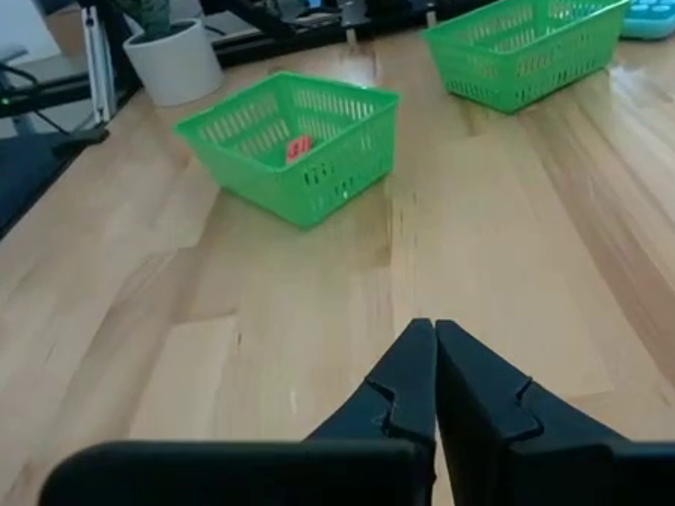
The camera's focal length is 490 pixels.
What's the distance to the spot at pixel x=671, y=208 from the camera position? About 10.4in.
the depth at the spot at pixel x=290, y=283? The spot at pixel x=290, y=283 sits about 11.8in away.
dist the spot at pixel x=290, y=283 to the spot at pixel x=258, y=172? 3.0in
What's the additional depth of the spot at pixel x=32, y=145 compared with the spot at pixel x=94, y=363? It's 11.9in farther away.
